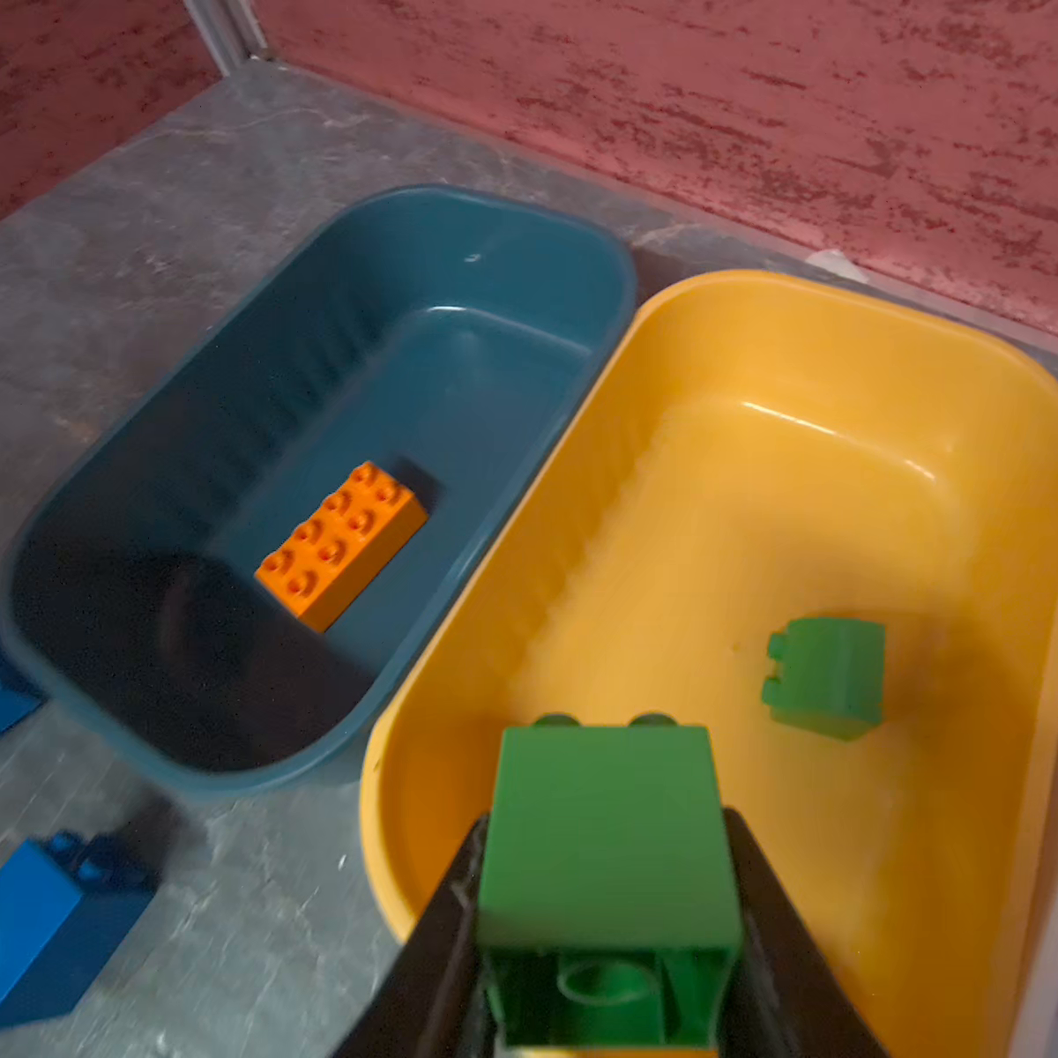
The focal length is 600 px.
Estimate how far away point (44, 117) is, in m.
0.476
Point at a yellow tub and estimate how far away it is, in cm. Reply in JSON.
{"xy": [815, 450], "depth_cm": 26.9}
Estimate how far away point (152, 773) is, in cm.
16.6
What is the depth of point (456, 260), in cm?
30.9
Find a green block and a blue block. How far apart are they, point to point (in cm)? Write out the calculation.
Green block: at (821, 692), depth ≈ 19.7 cm
Blue block: at (16, 964), depth ≈ 17.9 cm
Gap across the image ≈ 25.9 cm
Depth gap = 19.7 - 17.9 = 1.8 cm
Straight-line distance = √(gap across the image² + depth gap²) = √(25.9² + 1.8²) = 26.0 cm
